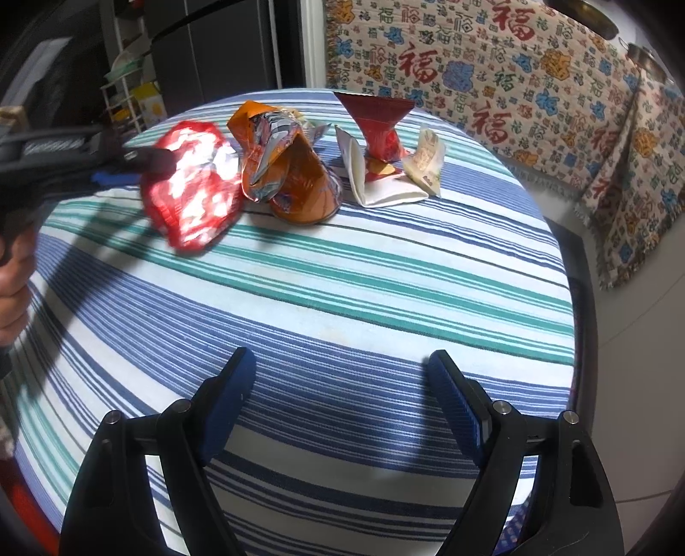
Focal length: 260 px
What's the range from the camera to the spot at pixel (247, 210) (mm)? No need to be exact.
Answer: approx. 175 mm
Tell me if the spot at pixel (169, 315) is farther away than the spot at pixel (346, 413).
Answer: yes
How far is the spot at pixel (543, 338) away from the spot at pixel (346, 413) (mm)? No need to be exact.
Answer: approx. 122 mm
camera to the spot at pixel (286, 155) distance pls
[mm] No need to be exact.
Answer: approx. 117 mm
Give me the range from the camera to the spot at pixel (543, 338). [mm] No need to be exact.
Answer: approx. 120 mm
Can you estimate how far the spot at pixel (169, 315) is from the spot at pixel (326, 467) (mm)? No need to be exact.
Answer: approx. 117 mm
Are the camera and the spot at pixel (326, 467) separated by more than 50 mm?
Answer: yes
